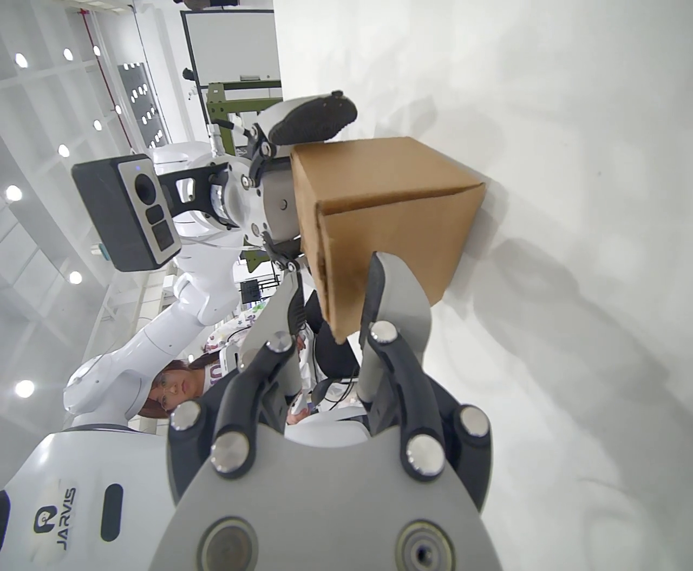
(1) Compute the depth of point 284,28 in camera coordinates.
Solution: around 380 millimetres
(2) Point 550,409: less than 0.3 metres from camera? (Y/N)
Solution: Y
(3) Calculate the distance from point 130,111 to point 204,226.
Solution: around 7852 millimetres
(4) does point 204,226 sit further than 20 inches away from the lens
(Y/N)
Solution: N
